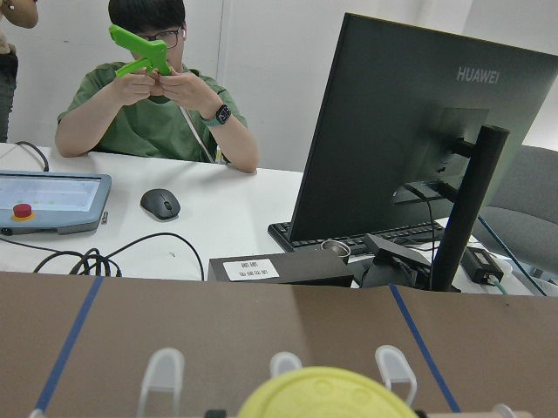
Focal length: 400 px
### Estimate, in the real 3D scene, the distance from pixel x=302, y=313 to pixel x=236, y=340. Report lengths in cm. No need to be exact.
10 cm

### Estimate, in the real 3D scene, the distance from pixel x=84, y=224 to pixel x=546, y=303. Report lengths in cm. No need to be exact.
80 cm

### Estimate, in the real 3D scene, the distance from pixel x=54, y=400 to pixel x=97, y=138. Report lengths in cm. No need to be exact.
80 cm

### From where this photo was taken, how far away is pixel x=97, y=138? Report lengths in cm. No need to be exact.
103 cm

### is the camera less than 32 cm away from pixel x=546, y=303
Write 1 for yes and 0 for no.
0

